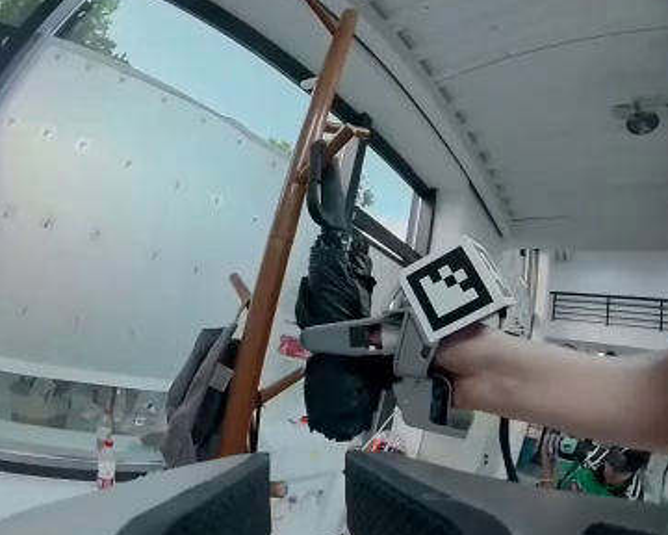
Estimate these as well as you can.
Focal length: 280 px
From the viewpoint of this photo, the rack at (273,274) is 31.6 cm away.
As for the spot at (182,207) and the handle at (323,186), the farther away is the spot at (182,207).
Subtracting the depth of the grey bag at (205,385) from that of the spot at (446,197) gives 203.1 cm.
Of the spot at (271,110) and the spot at (102,177), the one nearer the lens is the spot at (102,177).
The depth of the spot at (229,91) is 123.2 cm.
In this image, the depth of the spot at (436,264) is roughly 21.8 cm.
The spot at (117,417) has a depth from the camera of 83.3 cm.
